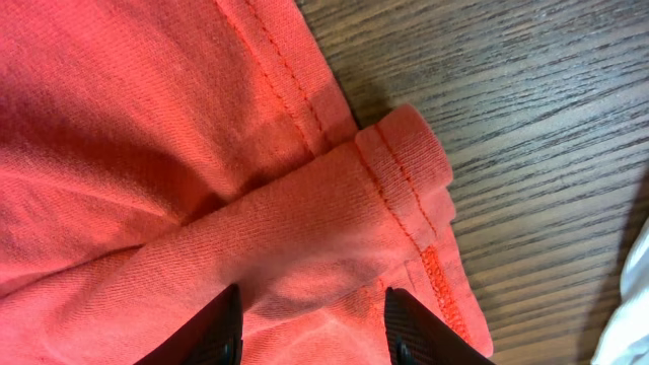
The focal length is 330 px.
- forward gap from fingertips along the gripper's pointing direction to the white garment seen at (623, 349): 0.024 m
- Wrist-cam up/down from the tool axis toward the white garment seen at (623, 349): down
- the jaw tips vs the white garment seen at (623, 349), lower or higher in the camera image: higher
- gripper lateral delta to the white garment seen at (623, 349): 0.125 m right
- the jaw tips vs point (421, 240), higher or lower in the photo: lower
